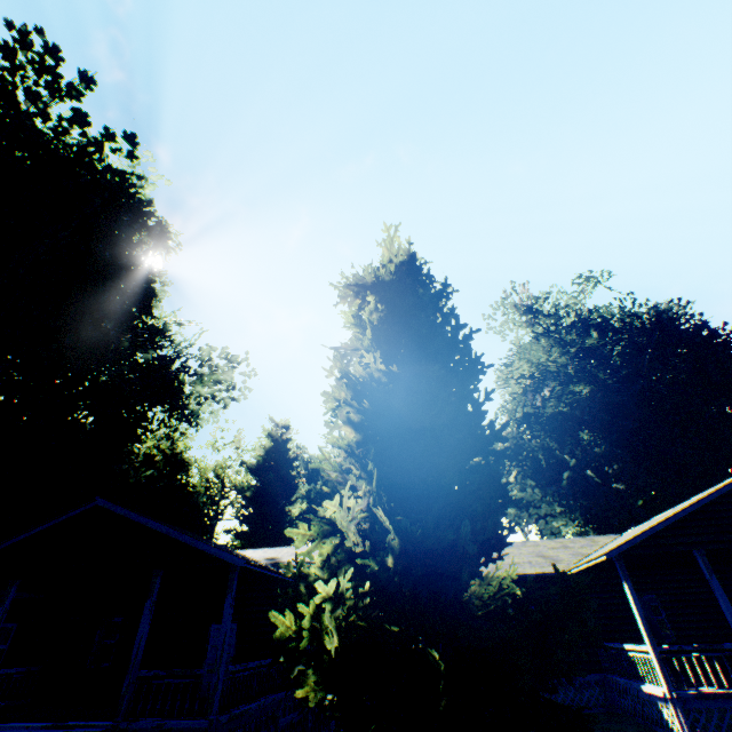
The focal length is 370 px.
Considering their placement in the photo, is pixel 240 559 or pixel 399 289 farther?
pixel 240 559

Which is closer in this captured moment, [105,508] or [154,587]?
[154,587]

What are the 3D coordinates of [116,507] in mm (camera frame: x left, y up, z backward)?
(8247, -4661, -12078)

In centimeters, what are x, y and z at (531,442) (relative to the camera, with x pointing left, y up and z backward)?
(-1386, -638, -3069)

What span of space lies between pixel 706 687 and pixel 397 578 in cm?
1163

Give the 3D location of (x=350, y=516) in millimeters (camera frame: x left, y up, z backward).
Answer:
(280, -2724, -6629)

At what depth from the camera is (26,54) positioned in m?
16.7

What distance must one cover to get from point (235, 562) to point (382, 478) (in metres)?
6.10

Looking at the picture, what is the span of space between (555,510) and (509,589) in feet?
93.6

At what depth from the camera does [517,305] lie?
105ft

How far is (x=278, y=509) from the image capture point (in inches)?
1554

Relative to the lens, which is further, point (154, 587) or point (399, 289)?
point (154, 587)

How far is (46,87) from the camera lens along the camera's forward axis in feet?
51.1

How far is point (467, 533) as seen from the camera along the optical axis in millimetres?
5293

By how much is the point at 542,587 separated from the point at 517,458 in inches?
658

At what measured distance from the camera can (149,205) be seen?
1883 centimetres

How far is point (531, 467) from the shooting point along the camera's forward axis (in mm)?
27672

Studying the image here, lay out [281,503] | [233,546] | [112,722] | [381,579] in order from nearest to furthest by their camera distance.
[381,579]
[112,722]
[233,546]
[281,503]

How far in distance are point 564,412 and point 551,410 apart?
91cm

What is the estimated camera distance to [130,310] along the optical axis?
2091cm

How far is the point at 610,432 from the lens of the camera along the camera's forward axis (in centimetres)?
2692

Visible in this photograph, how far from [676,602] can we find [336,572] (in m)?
16.2

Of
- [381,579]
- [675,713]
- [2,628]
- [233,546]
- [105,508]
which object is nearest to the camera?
[381,579]
